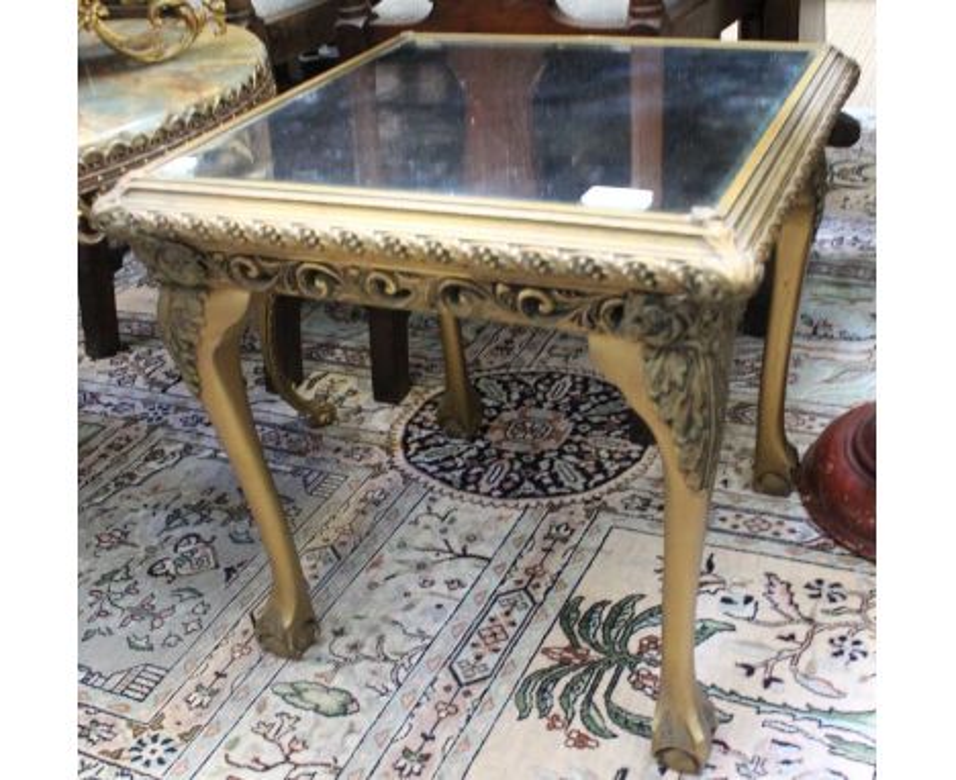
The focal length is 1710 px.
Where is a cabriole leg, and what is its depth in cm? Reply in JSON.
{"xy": [242, 446], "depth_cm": 152.5}
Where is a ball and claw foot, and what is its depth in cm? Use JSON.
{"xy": [683, 734], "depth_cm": 145.1}
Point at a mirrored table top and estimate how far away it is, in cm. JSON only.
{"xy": [521, 121], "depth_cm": 149.0}
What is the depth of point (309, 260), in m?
1.352
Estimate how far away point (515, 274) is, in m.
1.276
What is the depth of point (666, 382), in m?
1.288
